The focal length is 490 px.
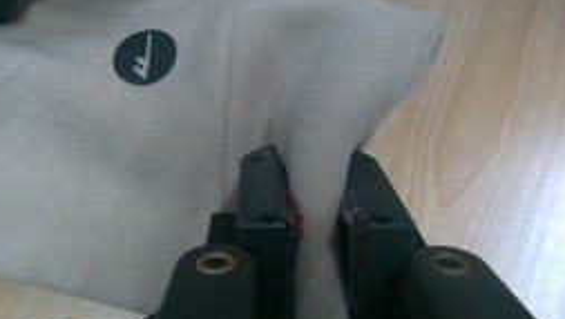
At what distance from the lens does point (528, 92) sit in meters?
0.20

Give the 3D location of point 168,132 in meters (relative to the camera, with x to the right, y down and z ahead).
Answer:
(-0.026, -0.006, 0.109)

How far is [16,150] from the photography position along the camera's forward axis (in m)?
0.10

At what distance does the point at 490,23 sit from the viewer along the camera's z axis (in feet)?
0.71

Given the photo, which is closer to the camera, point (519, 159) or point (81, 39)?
point (81, 39)

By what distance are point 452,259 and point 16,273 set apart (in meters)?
0.08

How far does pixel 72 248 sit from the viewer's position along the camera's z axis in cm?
9.7

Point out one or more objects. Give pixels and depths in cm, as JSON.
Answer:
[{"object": "round dark logo", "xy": [146, 56], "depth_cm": 11.9}]

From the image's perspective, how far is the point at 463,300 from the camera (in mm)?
63

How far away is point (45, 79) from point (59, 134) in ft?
0.05

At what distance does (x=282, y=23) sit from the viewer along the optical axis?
0.411ft

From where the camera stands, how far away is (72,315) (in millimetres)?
198

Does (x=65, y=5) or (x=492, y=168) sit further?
(x=492, y=168)

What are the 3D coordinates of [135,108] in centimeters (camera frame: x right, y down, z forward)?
(-3.4, -1.2, 11.1)

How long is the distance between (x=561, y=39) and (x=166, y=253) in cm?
19.1

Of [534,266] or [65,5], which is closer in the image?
[65,5]

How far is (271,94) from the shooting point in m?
0.12

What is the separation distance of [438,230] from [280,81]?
103mm
